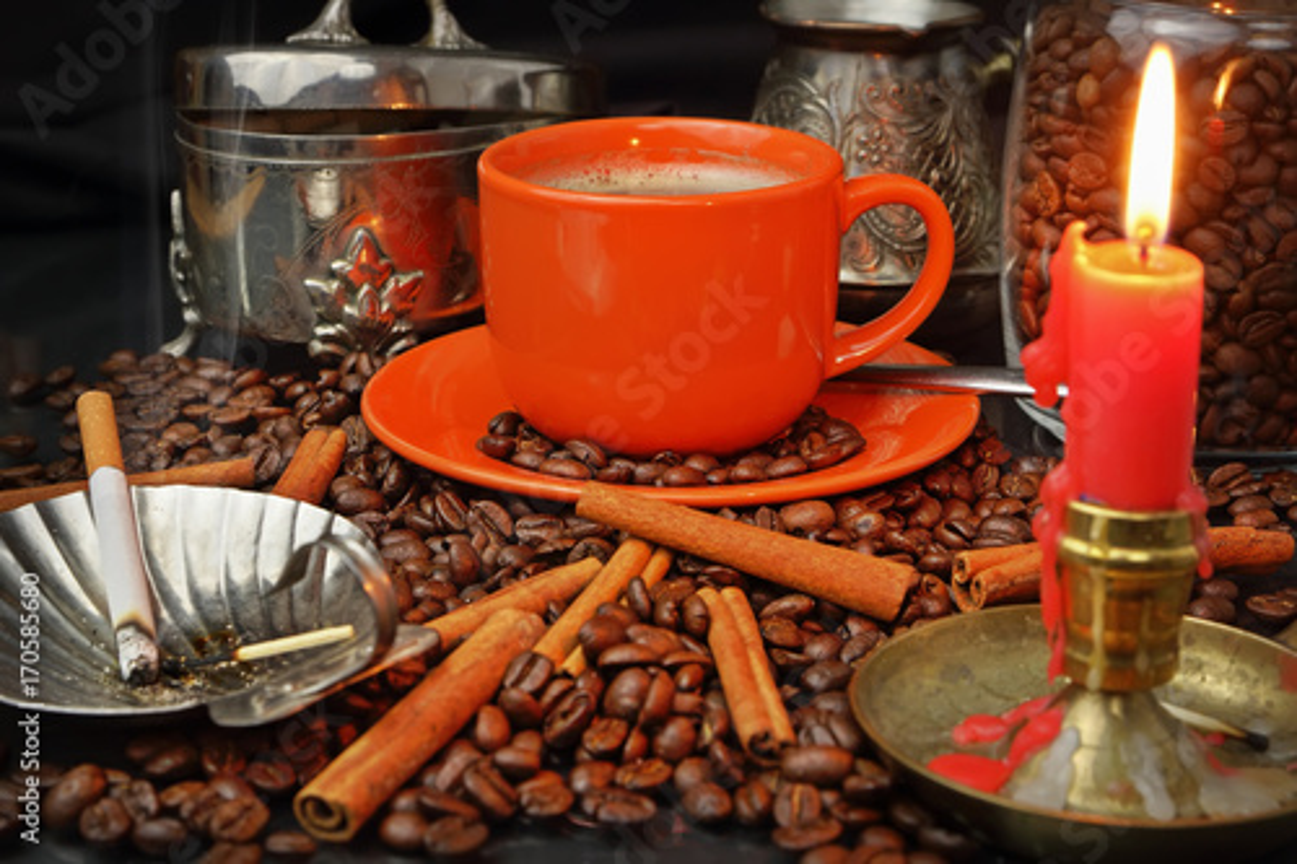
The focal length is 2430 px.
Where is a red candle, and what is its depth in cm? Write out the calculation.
Pixel: (1121, 354)
Edges: (1059, 670), (1163, 48)
Size in the image = sqrt((1163 - 1059)^2 + (670 - 48)^2) = 631 px
Real size ≈ 10.5 cm
Distance = focal length * real size / size in the image = 2430 * 10.5 / 631 = 40.4 cm
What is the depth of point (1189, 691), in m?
0.459
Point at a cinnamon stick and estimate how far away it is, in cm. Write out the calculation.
Pixel: (758, 551)
Edges: (579, 496), (904, 595)
Size in the image = sqrt((904 - 579)^2 + (595 - 496)^2) = 340 px
Real size ≈ 7.1 cm
Distance = focal length * real size / size in the image = 2430 * 7.1 / 340 = 50.7 cm
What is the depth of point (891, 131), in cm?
64.8
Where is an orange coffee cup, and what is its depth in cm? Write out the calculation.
Pixel: (680, 278)
Edges: (483, 284), (950, 263)
Size in the image = sqrt((950 - 483)^2 + (284 - 263)^2) = 467 px
Real size ≈ 10.5 cm
Distance = focal length * real size / size in the image = 2430 * 10.5 / 467 = 54.6 cm
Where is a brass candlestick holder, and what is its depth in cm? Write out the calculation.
Pixel: (1119, 668)
Edges: (1114, 816), (1129, 512)
Size in the image = sqrt((1129 - 1114)^2 + (816 - 512)^2) = 304 px
Real size ≈ 5.2 cm
Distance = focal length * real size / size in the image = 2430 * 5.2 / 304 = 41.6 cm
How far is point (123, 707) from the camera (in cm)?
45.5
